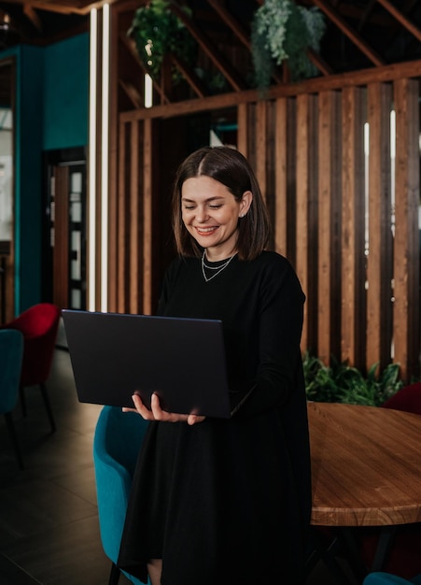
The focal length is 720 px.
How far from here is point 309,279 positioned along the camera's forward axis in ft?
18.6

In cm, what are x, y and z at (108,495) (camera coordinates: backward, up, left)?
(-197, -56, 28)

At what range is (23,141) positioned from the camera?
9.51 meters

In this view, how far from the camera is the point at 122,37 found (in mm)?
7227

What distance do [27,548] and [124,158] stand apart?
4.67 meters

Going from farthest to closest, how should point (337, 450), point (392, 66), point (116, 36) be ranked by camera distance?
1. point (116, 36)
2. point (392, 66)
3. point (337, 450)

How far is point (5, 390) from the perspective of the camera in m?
4.28

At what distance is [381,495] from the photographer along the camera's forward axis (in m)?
1.77

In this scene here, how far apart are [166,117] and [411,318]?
324 cm

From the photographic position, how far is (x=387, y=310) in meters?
5.29

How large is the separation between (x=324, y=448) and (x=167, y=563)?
2.25 feet

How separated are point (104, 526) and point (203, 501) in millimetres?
526

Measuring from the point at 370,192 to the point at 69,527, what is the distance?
3.11m

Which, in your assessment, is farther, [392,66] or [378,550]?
[392,66]

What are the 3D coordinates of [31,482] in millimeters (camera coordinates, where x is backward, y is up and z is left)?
(-4234, -1121, 1057)

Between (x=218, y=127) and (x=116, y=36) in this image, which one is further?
(x=218, y=127)

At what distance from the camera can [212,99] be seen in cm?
634

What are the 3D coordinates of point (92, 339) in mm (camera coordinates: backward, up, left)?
(-1627, -107, 267)

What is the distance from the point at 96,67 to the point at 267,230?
20.0ft

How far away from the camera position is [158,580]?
1.83 m

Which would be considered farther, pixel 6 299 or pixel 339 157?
pixel 6 299

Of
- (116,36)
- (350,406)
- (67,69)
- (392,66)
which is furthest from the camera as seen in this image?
(67,69)

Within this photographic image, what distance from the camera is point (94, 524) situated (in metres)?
3.64
